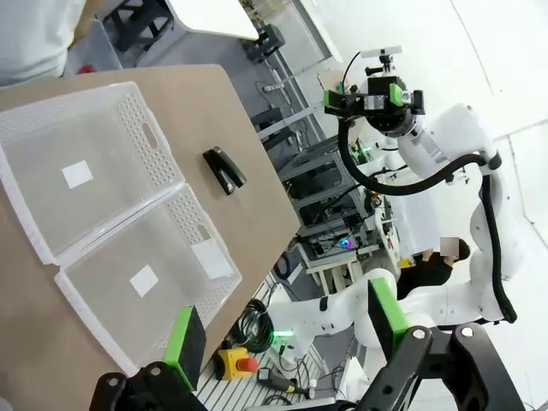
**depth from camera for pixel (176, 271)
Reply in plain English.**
It's roughly 21.6 inches from the lens.

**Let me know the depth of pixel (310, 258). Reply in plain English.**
That's 112.2 inches.

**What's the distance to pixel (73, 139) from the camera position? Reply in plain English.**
It's roughly 16.8 inches from the lens.

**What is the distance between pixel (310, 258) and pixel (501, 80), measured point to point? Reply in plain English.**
Best guess: 122.8 inches.

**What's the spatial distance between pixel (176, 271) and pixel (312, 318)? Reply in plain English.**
It's about 17.8 inches.

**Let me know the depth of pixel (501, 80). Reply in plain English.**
Looks like 110.4 inches.

